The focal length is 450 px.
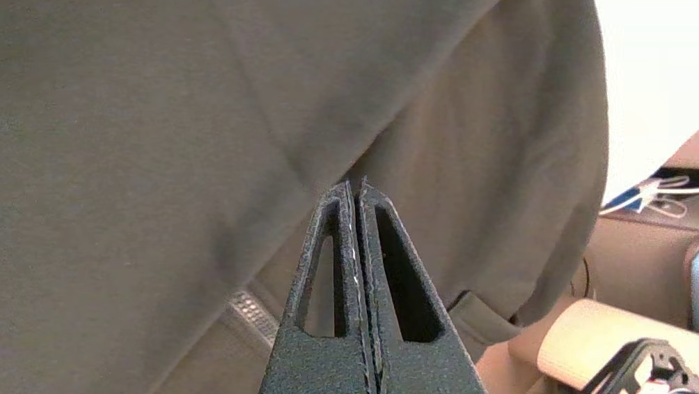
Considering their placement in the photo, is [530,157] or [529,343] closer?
[530,157]

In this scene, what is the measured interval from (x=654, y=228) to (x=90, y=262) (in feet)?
4.837

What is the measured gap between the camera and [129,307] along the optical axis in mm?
170

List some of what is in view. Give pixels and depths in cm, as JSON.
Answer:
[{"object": "garment", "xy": [76, 132], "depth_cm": 15.5}]

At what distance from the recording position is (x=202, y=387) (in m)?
0.205

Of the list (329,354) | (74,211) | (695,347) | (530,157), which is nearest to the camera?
(329,354)

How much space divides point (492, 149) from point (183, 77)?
0.717ft

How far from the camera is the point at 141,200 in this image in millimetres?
167

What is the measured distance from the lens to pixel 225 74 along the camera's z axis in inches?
7.25

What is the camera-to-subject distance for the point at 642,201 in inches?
52.48

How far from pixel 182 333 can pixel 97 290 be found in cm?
4.0

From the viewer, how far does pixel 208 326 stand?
0.191m

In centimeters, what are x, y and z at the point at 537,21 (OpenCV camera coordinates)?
(12.8, -12.0, 32.1)

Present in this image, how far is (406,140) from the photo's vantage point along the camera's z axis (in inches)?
10.03

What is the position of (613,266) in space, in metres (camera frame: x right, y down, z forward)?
(0.802, 0.214, 1.418)

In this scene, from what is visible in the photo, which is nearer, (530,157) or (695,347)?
(530,157)

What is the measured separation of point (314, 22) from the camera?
0.203 metres

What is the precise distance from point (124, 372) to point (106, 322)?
0.024 metres
